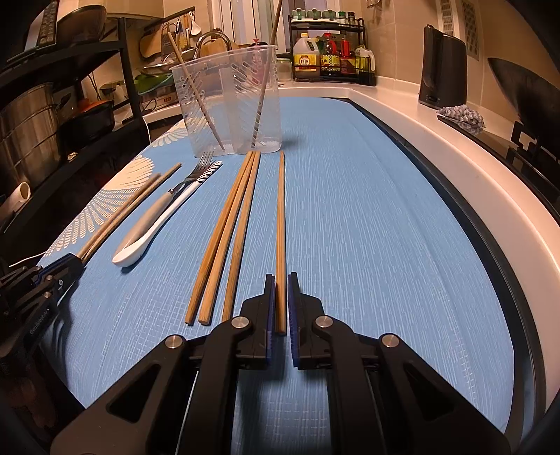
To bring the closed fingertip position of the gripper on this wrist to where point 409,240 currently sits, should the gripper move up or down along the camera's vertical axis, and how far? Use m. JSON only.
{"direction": "up", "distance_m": 0.027}

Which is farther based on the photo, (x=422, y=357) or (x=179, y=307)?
(x=179, y=307)

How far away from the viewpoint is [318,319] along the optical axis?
0.262 ft

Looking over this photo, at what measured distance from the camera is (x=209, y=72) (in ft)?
0.717

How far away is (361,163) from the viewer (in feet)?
0.818

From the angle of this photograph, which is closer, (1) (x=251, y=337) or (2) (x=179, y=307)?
(1) (x=251, y=337)

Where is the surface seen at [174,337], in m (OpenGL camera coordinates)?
(-0.039, -0.040, -0.065)

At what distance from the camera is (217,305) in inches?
4.87

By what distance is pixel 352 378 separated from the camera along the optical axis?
0.050 metres

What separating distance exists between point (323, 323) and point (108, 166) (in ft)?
3.168

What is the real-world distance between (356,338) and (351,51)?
1262mm

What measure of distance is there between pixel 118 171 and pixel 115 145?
18.5cm

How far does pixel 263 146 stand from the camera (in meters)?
0.290

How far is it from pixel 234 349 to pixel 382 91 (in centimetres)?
85.8

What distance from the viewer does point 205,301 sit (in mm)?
122

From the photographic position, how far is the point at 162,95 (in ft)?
3.121

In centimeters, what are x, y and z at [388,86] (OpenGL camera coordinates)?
(46.3, 60.6, -68.2)

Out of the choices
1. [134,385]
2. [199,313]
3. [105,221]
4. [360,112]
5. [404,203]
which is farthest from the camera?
[360,112]

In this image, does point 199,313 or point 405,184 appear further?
point 405,184

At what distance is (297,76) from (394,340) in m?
1.161

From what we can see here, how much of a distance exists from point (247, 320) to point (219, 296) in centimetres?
5.7

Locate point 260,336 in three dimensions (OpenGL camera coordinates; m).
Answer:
(-0.007, -0.041, -0.074)

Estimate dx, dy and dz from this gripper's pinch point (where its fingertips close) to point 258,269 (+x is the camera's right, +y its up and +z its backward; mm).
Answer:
(-16, 9, -13)

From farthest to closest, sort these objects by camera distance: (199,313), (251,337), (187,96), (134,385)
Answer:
1. (187,96)
2. (199,313)
3. (251,337)
4. (134,385)

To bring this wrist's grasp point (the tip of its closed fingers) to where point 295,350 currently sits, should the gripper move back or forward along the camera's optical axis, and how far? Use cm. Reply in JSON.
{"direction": "back", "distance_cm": 6.0}

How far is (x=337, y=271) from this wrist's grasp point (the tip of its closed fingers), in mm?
38

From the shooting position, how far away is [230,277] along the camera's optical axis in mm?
136
